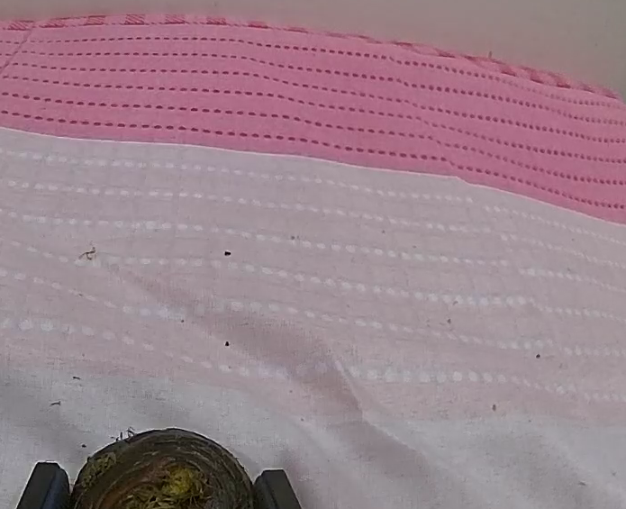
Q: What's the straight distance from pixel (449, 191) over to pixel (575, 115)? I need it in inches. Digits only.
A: 7.1
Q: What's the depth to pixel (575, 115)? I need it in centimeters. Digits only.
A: 35.5
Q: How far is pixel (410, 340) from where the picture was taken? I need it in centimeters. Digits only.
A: 17.3
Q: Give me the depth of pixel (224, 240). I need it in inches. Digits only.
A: 7.3
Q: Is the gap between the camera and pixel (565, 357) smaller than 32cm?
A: yes
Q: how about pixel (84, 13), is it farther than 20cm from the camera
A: yes
